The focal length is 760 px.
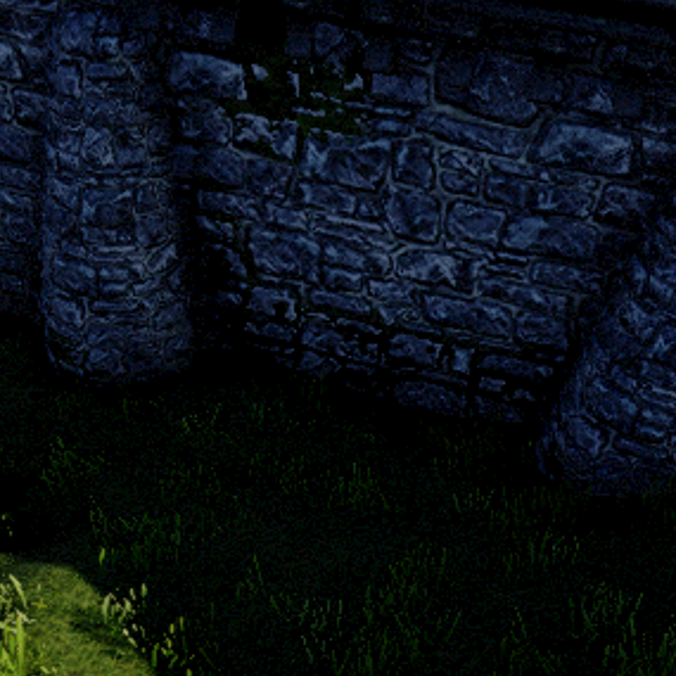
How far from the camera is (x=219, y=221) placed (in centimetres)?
1162

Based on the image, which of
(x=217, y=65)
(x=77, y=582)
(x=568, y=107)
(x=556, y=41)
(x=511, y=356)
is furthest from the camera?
(x=511, y=356)

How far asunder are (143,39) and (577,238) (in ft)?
20.5

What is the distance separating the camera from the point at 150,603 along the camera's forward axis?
24.8ft

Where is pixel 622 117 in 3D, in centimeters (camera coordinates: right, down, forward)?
(335, -254, 886)

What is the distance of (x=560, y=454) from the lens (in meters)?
10.2

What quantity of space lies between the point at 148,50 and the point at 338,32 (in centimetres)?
262

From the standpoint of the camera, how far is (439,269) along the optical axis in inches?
429

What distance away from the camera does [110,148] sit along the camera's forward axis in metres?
10.5

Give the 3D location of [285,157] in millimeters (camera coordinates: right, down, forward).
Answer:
(-669, -2436, 10706)

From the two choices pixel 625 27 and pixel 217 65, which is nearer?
pixel 625 27

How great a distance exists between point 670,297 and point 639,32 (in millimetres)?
2954

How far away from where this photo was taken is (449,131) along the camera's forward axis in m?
9.79

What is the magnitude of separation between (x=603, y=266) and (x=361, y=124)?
3723 millimetres

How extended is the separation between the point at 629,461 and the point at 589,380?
1159 mm

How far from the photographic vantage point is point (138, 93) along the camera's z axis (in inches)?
412

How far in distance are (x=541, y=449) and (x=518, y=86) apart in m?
4.88

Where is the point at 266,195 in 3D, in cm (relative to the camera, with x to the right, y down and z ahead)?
(-97, -199, 1112)

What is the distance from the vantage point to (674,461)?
9.35 metres

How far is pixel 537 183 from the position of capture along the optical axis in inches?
385

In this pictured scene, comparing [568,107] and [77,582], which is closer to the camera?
[77,582]

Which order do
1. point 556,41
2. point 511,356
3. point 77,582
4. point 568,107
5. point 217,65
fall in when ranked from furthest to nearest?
point 511,356
point 217,65
point 568,107
point 556,41
point 77,582
